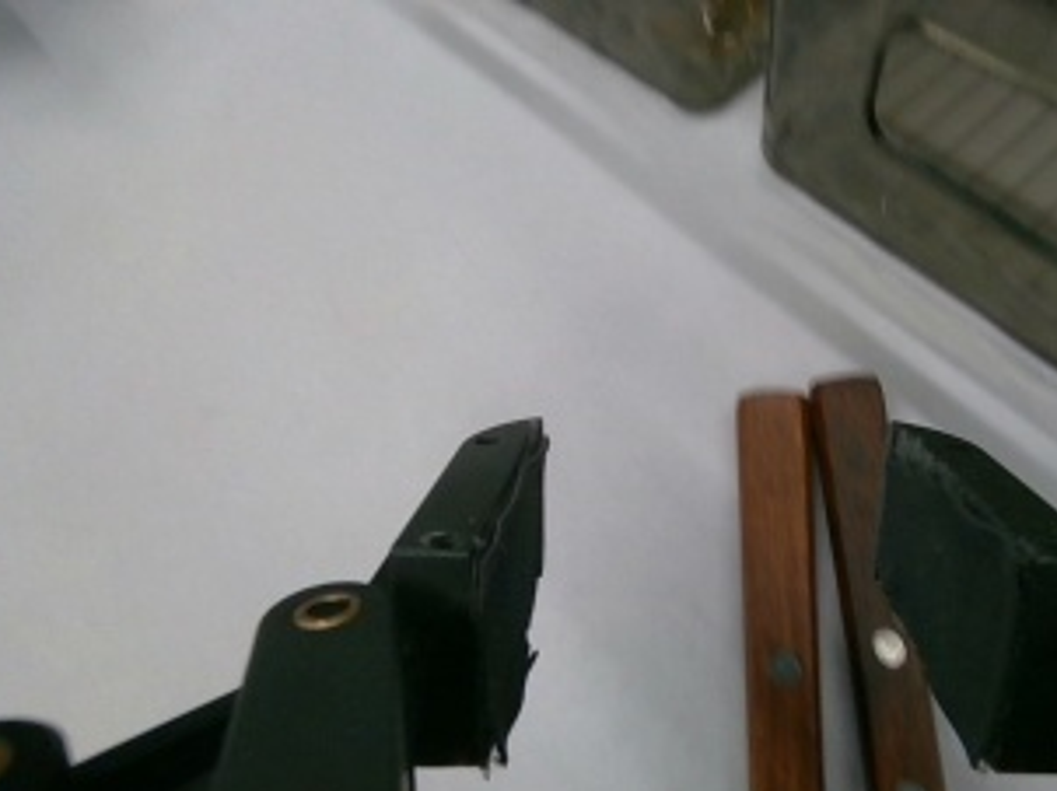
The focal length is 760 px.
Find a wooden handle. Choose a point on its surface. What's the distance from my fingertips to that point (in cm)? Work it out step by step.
Where the fingertips would meet: pixel (696, 465), depth ≈ 11.2 cm
Wooden handle: pixel (778, 575), depth ≈ 15.4 cm
Ahead = object depth − fingertip depth = 15.4 − 11.2 = 4.2 cm
Right of the fingertips ≈ 2.0 cm
Down from the fingertips ≈ 2.5 cm
Distance = √(ahead² + right² + down²) = √(4.2² + 2.0² + 2.5²) = 5.3 cm
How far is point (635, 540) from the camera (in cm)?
16.9
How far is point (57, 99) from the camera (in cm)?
26.4
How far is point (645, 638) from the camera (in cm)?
16.0
